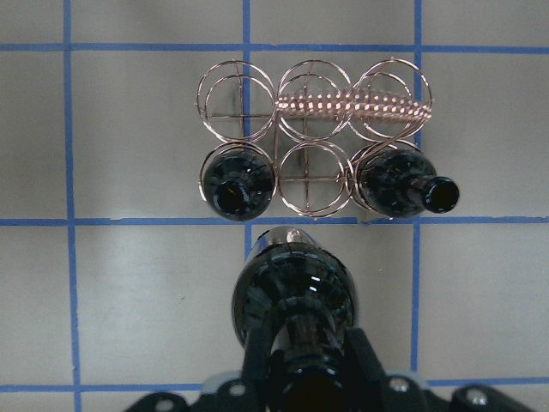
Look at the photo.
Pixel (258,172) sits 38 cm from the camera.
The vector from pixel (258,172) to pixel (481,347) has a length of 44 cm.
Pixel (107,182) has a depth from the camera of 55 cm.
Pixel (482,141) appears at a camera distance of 55 cm.
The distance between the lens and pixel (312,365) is 13 cm.
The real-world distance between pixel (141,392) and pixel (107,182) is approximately 30 cm.
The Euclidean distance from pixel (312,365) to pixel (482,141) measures 53 cm.
